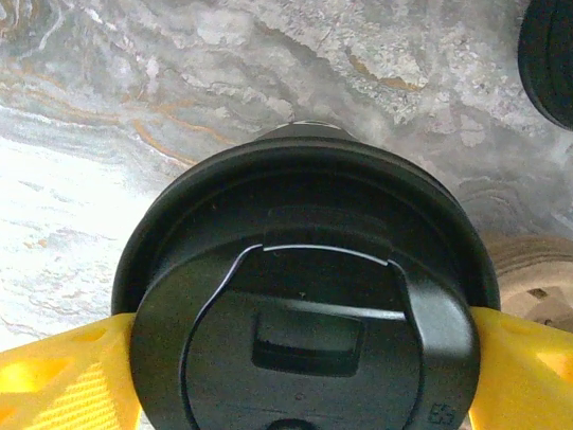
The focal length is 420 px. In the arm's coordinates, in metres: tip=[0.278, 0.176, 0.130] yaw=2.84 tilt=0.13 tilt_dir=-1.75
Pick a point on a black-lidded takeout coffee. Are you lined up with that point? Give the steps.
Black-lidded takeout coffee: pixel (307, 239)
Going straight down, the gripper lands at: (302, 332)
Error right in the picture ~ 0.002 m
Error up in the picture ~ 0.029 m
Picture right, in the arm's axes = (cos(yaw), sin(yaw)) = (cos(2.84), sin(2.84)) = (-0.955, 0.297)
Picture up, in the arm's axes = (-sin(yaw), cos(yaw)) = (-0.297, -0.955)
Move = error right * picture right + error up * picture up = 0.002 * (-0.955, 0.297) + 0.029 * (-0.297, -0.955) = (-0.011, -0.027) m
Goal = tip + move = (0.278, 0.176) + (-0.011, -0.027) = (0.267, 0.149) m
Distance to move = sqrt((-0.011)**2 + (-0.027)**2) = 0.029 m
Lined up (within 0.02 m)? 0.029 >= 0.02, so no
